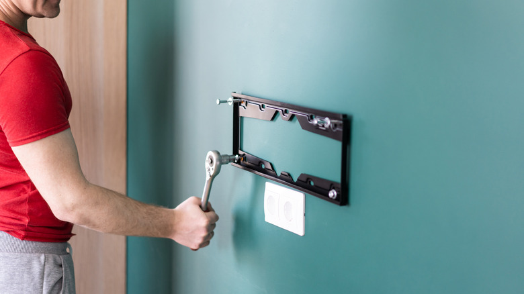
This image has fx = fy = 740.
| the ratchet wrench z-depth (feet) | 5.4 |
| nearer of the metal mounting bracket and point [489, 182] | point [489, 182] |
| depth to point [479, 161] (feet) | 3.8 |
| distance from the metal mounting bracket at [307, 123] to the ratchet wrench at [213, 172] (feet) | 1.0 |
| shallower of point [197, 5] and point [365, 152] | point [365, 152] |
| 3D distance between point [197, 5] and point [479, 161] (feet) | 2.9 |
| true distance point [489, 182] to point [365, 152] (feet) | 0.8 |
